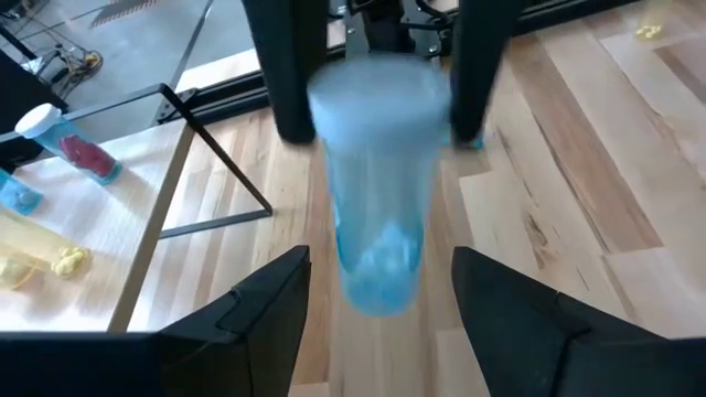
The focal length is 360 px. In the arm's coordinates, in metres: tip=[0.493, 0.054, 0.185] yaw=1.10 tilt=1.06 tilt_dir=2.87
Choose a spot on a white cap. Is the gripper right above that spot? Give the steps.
White cap: pixel (40, 119)
Spot straight below the gripper: (459, 389)
Offset right in the picture ~ -0.228 m
Offset up in the picture ~ 0.137 m
Picture right, in the arm's axes = (cos(yaw), sin(yaw)) = (cos(1.10), sin(1.10)) = (0.454, 0.891)
Picture up, in the arm's axes = (-sin(yaw), cos(yaw)) = (-0.891, 0.454)
Move = offset right * picture right + offset up * picture up = -0.228 * (0.454, 0.891) + 0.137 * (-0.891, 0.454) = (-0.226, -0.141) m
Goal = tip + move = (0.493, 0.054) + (-0.226, -0.141) = (0.267, -0.087) m
Distance to move = sqrt((-0.226)**2 + (-0.141)**2) = 0.266 m
Lined up (within 0.02 m)? 0.266 >= 0.02, so no
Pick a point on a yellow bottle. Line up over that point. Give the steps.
Yellow bottle: pixel (35, 248)
Spot straight below the gripper: (459, 389)
Offset right in the picture ~ -0.219 m
Offset up in the picture ~ 0.056 m
Picture right, in the arm's axes = (cos(yaw), sin(yaw)) = (cos(1.10), sin(1.10)) = (0.454, 0.891)
Picture up, in the arm's axes = (-sin(yaw), cos(yaw)) = (-0.891, 0.454)
Move = offset right * picture right + offset up * picture up = -0.219 * (0.454, 0.891) + 0.056 * (-0.891, 0.454) = (-0.149, -0.170) m
Goal = tip + move = (0.493, 0.054) + (-0.149, -0.170) = (0.344, -0.116) m
Distance to move = sqrt((-0.149)**2 + (-0.170)**2) = 0.226 m
Lined up before moving (within 0.02 m)? 0.226 >= 0.02, so no
